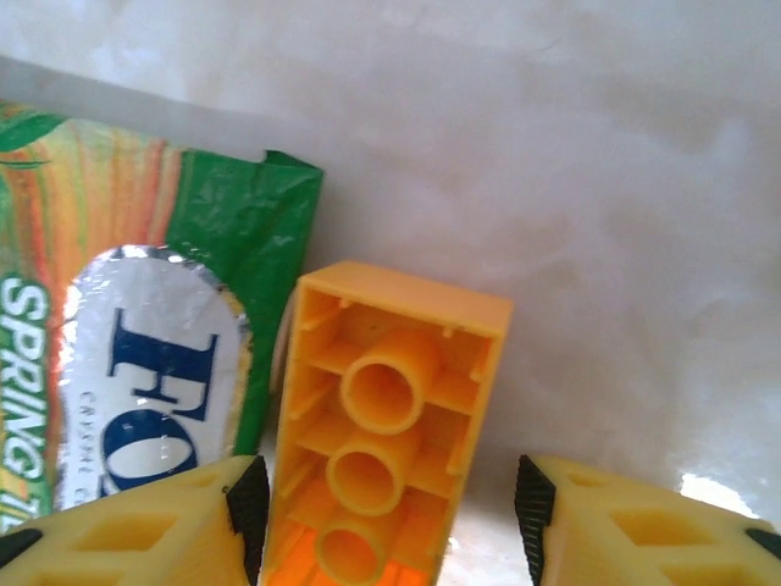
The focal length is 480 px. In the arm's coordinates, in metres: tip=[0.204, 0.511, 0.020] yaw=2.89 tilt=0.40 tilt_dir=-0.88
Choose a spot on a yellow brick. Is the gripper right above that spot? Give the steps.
Yellow brick: at (391, 391)
Going straight down, the gripper lands at: (394, 479)
Offset right in the picture ≈ 0.003 m
Offset up in the picture ≈ 0.022 m
Picture right, in the arm's axes = (cos(yaw), sin(yaw)) = (cos(2.89), sin(2.89)) = (-0.969, 0.249)
Picture up, in the arm's axes = (-sin(yaw), cos(yaw)) = (-0.249, -0.969)
Move = offset right × picture right + offset up × picture up = 0.003 × (-0.969, 0.249) + 0.022 × (-0.249, -0.969) = (-0.008, -0.021) m
Target = tip + move = (0.204, 0.511) + (-0.008, -0.021) = (0.196, 0.490) m
Distance to move = √((-0.008)² + (-0.021)²) = 0.022 m
Lined up (within 0.02 m)? 0.022 ≥ 0.02, so no
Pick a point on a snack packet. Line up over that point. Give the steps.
Snack packet: at (122, 354)
Going straight down, the gripper lands at: (394, 479)
Offset right in the picture ≈ -0.048 m
Offset up in the picture ≈ 0.025 m
Picture right, in the arm's axes = (cos(yaw), sin(yaw)) = (cos(2.89), sin(2.89)) = (-0.969, 0.249)
Picture up, in the arm's axes = (-sin(yaw), cos(yaw)) = (-0.249, -0.969)
Move = offset right × picture right + offset up × picture up = -0.048 × (-0.969, 0.249) + 0.025 × (-0.249, -0.969) = (0.040, -0.036) m
Target = tip + move = (0.204, 0.511) + (0.040, -0.036) = (0.244, 0.475) m
Distance to move = √(0.040² + (-0.036)²) = 0.054 m
Lined up before moving (within 0.02 m)? 0.054 ≥ 0.02, so no
